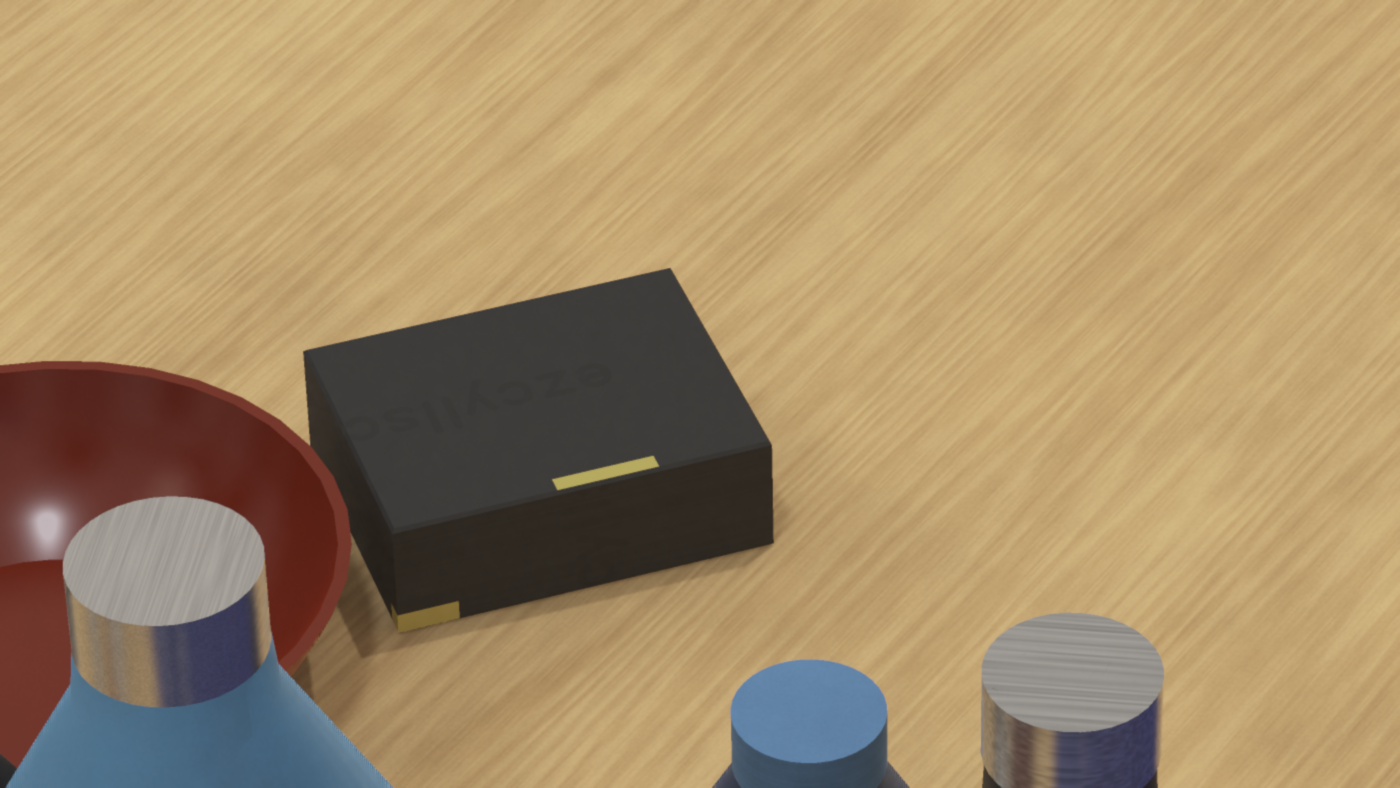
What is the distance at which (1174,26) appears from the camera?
1.572m

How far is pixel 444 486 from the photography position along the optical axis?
4.550 ft

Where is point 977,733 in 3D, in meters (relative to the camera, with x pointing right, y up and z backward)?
(0.060, -0.074, -1.364)

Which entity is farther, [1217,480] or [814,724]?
[1217,480]

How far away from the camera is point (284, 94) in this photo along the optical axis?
5.107 feet

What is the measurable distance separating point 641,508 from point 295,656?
3.95 inches

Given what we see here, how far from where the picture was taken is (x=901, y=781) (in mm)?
1212

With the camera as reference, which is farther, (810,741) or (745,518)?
(745,518)

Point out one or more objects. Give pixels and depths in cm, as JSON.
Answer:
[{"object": "box", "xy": [539, 448], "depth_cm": 139.7}]

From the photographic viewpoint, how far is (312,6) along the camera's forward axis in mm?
1587

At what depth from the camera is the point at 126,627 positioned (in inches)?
36.19

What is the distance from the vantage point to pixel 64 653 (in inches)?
54.52

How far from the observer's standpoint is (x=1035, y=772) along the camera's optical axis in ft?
3.358

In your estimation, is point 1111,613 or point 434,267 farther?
point 434,267

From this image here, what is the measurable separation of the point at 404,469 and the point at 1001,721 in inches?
15.29

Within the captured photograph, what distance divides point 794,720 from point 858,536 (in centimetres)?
22.8

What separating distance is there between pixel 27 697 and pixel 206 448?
0.242ft

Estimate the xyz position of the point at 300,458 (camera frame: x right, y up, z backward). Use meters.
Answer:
(-0.089, -0.014, -1.388)
